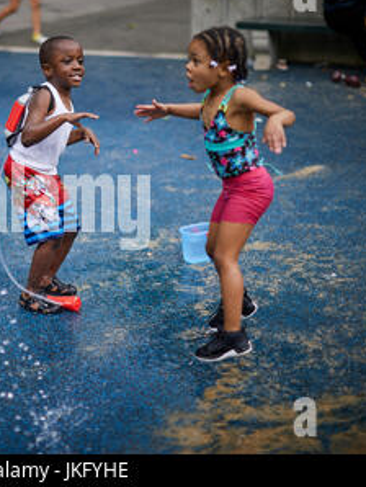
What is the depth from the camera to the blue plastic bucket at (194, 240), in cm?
491.0
